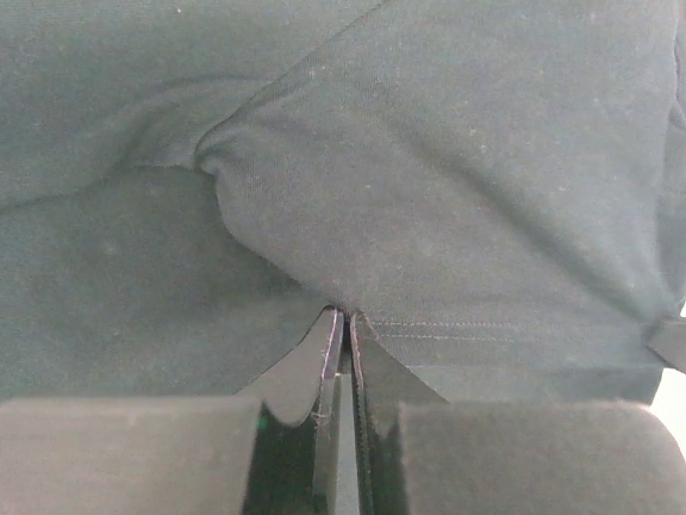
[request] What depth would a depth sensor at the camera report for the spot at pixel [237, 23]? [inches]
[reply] 5.6 inches
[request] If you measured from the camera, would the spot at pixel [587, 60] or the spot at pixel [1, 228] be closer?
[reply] the spot at pixel [1, 228]
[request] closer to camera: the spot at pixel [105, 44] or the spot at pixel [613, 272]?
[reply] the spot at pixel [105, 44]
